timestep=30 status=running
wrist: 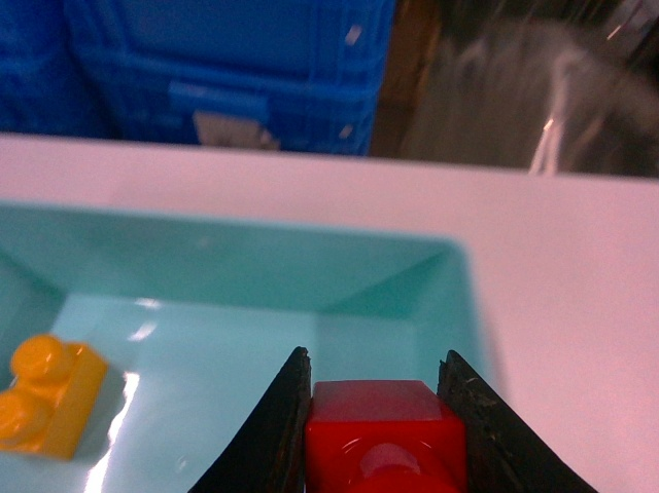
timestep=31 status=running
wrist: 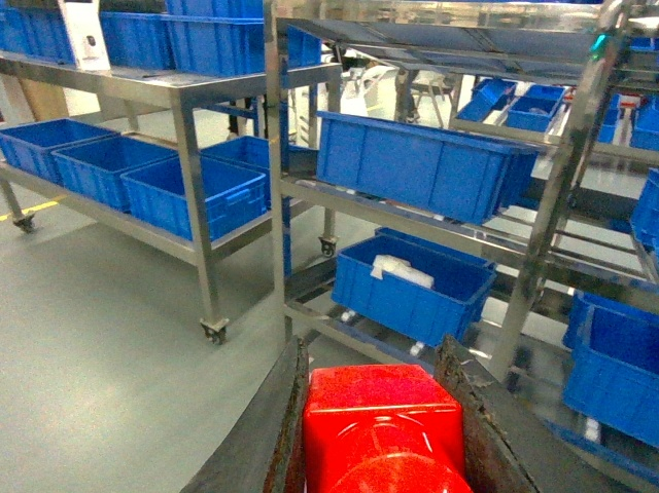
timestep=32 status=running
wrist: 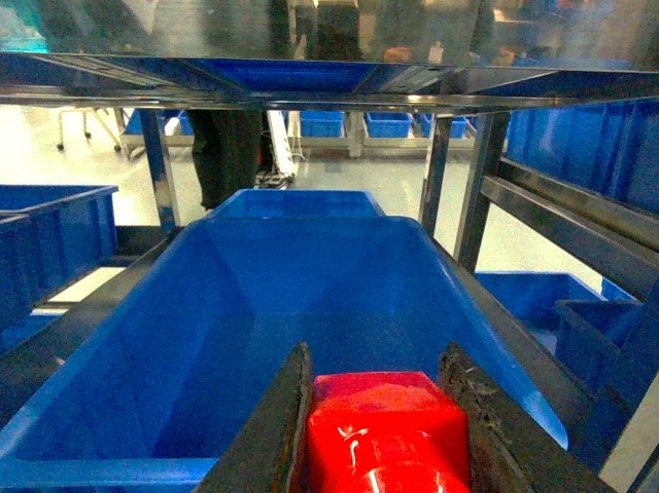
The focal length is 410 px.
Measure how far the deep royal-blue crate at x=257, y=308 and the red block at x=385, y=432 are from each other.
60.3 cm
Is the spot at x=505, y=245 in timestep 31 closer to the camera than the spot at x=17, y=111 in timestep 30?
no
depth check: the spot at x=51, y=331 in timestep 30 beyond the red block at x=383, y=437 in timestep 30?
yes
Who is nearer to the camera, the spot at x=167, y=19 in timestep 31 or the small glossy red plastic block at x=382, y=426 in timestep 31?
the small glossy red plastic block at x=382, y=426 in timestep 31
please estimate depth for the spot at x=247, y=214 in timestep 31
148.5 cm
